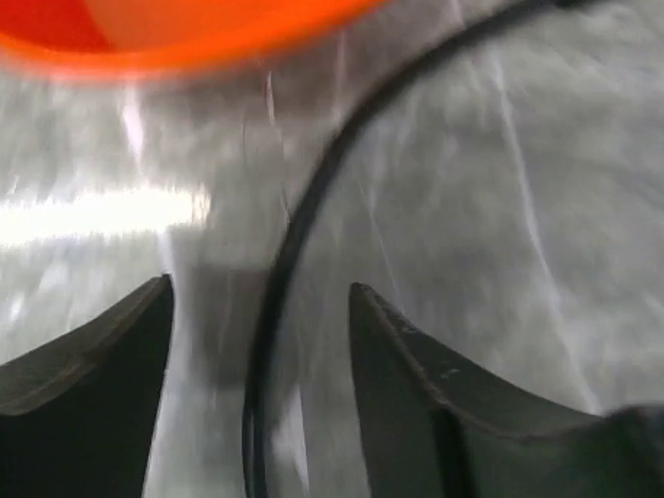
<question>how far away is point (363, 157) from the camera in this shot
Answer in a sentence.</question>
<answer>Seen from the camera, point (363, 157) lies at a depth of 168 millimetres.</answer>
<question>Please report the distance between the lens and point (481, 123). Answer in a sentence.</question>
<answer>Point (481, 123) has a depth from the camera of 172 millimetres.</answer>
<question>Tell me the distance between the camera and point (412, 436). Answer in a sentence.</question>
<answer>Point (412, 436) has a depth from the camera of 78 millimetres.</answer>
<question>What is the depth value of point (651, 379)? Answer in a sentence.</question>
<answer>Point (651, 379) lies at roughly 185 millimetres from the camera.</answer>
<question>What's the as-the-crow-flies distance from point (150, 32) to point (412, 436)? Answer in a sentence.</question>
<answer>As the crow flies, point (150, 32) to point (412, 436) is 130 millimetres.</answer>
<question>Point (431, 331) is less than 100 millimetres from camera, true? Reply YES or NO.</question>
<answer>NO</answer>
<question>What is the true 3D distance from point (596, 226) to point (481, 123)? Answer in a sentence.</question>
<answer>Taking depth into account, point (596, 226) and point (481, 123) are 47 millimetres apart.</answer>
